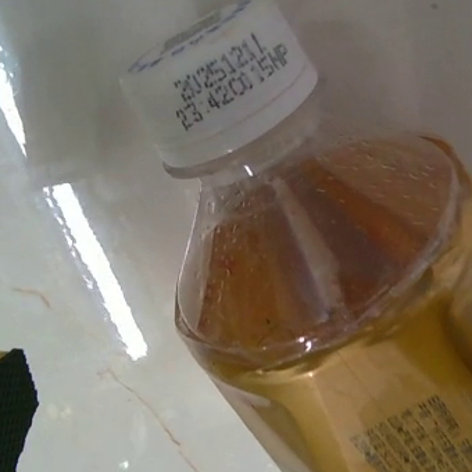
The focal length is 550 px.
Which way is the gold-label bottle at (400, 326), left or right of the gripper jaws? right
